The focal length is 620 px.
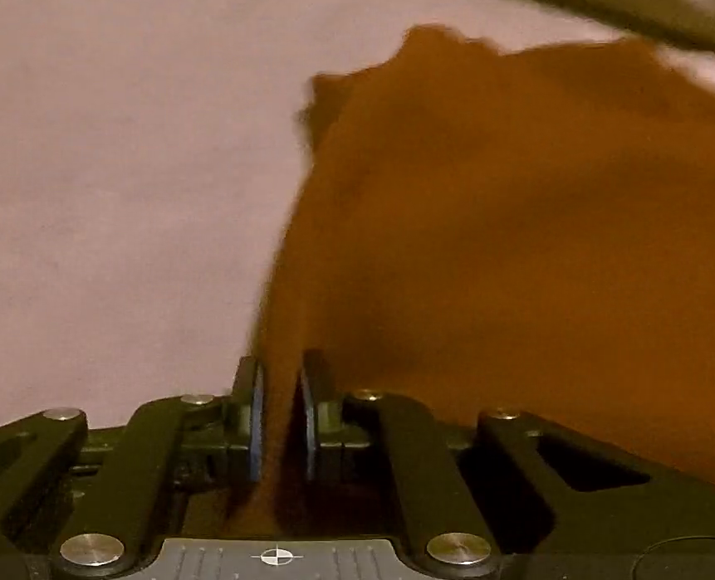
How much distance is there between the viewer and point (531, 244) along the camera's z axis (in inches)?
7.58

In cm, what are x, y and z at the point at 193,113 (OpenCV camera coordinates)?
(-6.8, -7.4, 24.7)

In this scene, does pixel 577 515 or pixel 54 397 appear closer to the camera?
pixel 577 515

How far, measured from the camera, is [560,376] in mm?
168

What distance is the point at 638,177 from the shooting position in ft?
0.710

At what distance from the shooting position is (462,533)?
0.223 feet

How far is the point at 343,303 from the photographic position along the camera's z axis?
0.169m

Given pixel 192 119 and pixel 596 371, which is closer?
pixel 596 371

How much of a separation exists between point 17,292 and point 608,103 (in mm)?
261

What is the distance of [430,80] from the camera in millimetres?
219

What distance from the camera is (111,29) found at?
0.906 ft

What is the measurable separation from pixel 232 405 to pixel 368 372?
6.1cm

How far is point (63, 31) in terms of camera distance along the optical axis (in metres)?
0.273

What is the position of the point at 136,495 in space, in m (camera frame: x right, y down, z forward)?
(-0.027, 0.026, 0.071)

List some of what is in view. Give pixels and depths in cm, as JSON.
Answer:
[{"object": "small rust-orange garment", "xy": [604, 252], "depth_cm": 19.7}]

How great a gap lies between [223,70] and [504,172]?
0.141m

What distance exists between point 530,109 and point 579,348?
0.102m

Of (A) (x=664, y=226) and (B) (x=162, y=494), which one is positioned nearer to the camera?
(B) (x=162, y=494)
